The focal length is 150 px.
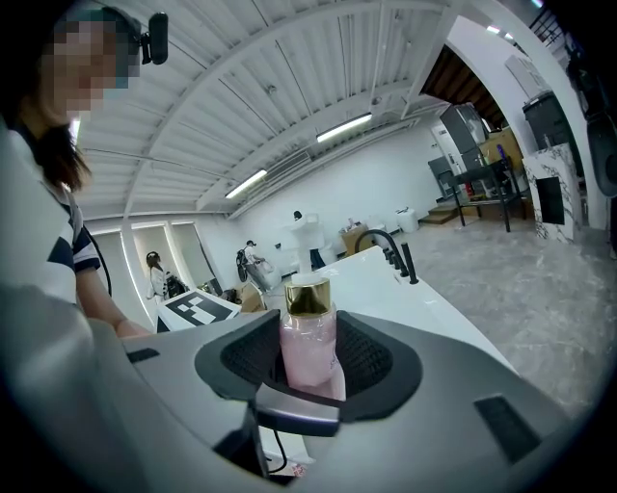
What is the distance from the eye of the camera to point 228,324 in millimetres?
69

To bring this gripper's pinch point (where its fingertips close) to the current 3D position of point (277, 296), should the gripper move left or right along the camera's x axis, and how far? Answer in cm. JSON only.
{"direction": "left", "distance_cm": 68.6}

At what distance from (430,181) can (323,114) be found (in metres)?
3.000

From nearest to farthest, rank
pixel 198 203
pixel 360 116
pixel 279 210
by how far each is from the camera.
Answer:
pixel 360 116
pixel 198 203
pixel 279 210

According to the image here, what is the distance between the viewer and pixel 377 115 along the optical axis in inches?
91.91

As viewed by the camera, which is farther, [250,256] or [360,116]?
[250,256]

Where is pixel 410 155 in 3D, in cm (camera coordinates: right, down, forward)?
(254.8, -216.6, 291.7)

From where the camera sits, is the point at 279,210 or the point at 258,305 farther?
the point at 279,210

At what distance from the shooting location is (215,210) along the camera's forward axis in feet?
11.642

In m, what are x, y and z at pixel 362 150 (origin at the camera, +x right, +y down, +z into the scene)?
(1.345, -2.302, 3.225)

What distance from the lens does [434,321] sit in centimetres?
32.7

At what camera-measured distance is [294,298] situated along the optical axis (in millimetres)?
90

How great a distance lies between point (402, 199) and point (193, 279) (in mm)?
5292

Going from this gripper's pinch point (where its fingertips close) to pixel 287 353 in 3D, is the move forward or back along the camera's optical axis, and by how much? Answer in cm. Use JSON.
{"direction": "back", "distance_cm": 1.9}

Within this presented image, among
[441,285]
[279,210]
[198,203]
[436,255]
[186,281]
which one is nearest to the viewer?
[441,285]

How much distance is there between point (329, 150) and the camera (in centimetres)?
342.0

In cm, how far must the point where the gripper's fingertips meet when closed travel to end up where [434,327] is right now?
46.4

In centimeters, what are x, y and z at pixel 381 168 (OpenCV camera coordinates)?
(179.4, -180.0, 318.1)

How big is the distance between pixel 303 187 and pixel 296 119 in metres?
1.788

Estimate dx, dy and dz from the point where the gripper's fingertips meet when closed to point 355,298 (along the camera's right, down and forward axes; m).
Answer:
(0.265, 0.267, 0.654)

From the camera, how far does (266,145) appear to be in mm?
2340

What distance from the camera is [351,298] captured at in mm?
780

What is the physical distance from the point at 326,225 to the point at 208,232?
312.3 cm

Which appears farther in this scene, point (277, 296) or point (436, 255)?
point (277, 296)

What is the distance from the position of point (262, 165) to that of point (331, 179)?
5.585 ft

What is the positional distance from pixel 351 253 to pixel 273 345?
3.190 meters

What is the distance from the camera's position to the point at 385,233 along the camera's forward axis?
63.9 centimetres
